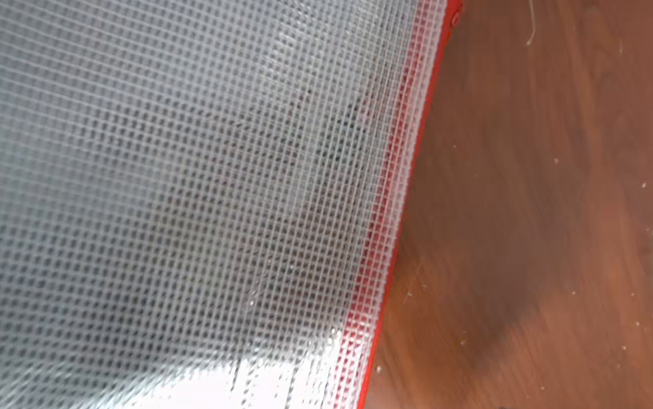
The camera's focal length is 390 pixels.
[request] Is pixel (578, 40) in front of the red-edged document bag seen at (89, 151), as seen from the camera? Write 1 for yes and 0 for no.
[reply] 0
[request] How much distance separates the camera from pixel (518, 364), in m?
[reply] 0.193 metres.
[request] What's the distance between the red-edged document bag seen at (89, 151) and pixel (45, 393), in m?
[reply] 0.073 metres.
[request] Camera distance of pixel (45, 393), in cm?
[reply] 12.5 centimetres.
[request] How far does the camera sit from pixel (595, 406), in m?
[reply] 0.212 metres.
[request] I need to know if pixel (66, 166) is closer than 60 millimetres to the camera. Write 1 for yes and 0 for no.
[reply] 0
